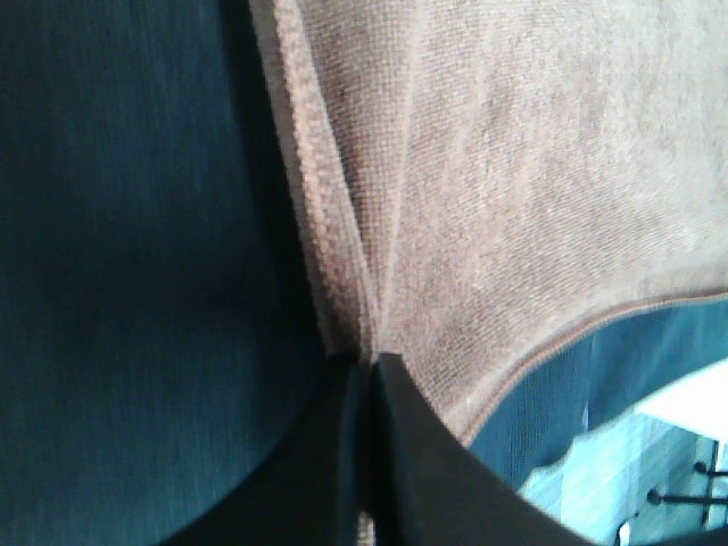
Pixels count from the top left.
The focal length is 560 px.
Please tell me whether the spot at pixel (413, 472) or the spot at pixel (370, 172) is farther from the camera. spot at pixel (370, 172)
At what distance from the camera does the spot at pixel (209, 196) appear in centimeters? 12.4
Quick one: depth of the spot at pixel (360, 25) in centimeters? 12.8
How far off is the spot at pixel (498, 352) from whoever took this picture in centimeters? 18.2
